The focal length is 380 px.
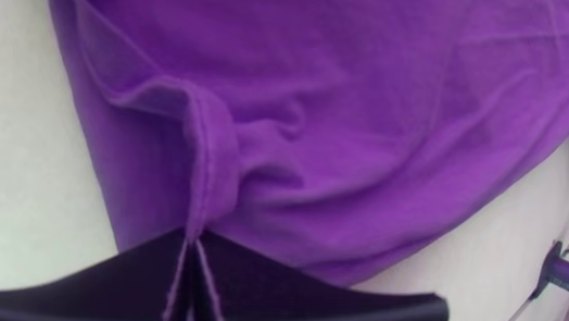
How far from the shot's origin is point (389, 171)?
162 millimetres

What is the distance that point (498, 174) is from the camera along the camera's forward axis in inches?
7.86

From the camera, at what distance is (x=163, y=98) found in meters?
0.11

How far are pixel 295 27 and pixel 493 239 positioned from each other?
209mm

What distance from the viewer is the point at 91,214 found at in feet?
0.36

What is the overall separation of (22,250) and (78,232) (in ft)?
0.07

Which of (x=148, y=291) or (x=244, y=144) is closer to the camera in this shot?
(x=148, y=291)

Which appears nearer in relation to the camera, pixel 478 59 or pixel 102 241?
pixel 102 241

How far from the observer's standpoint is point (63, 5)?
0.296 ft

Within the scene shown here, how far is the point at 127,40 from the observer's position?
100 mm

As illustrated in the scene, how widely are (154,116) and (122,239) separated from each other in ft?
0.14

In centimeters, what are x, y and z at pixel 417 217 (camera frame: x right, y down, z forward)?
(6.7, 2.8, 17.6)

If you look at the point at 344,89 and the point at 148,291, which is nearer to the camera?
the point at 148,291

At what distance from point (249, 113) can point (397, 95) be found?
0.223 ft

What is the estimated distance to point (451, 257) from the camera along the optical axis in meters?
0.21

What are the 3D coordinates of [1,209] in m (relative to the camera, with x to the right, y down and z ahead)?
(-0.090, 0.018, 0.096)

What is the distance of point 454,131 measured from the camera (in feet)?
0.58
